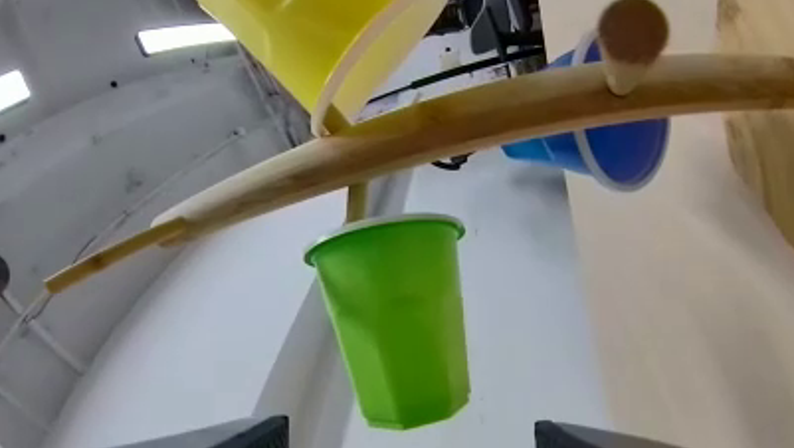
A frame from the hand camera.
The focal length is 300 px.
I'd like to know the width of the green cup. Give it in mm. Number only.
50

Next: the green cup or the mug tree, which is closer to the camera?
mug tree

